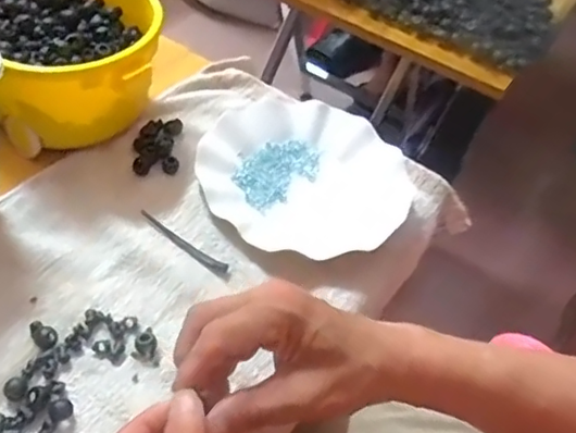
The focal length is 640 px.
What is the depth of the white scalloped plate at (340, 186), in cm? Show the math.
Endpoints: (197, 178), (410, 179)
Physical size: about 18.9 cm
Size in pixels = sqrt((410 - 197)^2 + (179 - 178)^2) = 213 px
Distance from the camera = focal length * physical size / size in pixels = 640 * 18.9 / 213 = 56.8 cm
